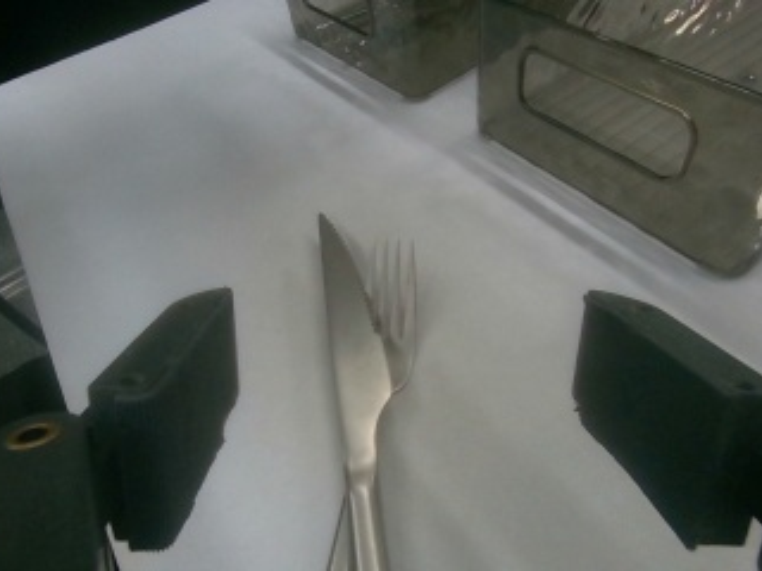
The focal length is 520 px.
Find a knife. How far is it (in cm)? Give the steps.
Pixel: (358, 348)
Edge pixels: (337, 394), (392, 387)
Size in the image = √((392 - 337)² + (394 - 387)²) = 55 px
Actual size ≈ 2.0 cm
Distance = focal length × actual size / size in the image = 520 × 2.0 / 55 = 18.9 cm
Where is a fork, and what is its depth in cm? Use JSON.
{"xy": [389, 286], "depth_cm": 23.3}
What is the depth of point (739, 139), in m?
0.168
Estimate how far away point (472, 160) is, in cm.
27.8
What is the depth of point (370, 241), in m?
0.252
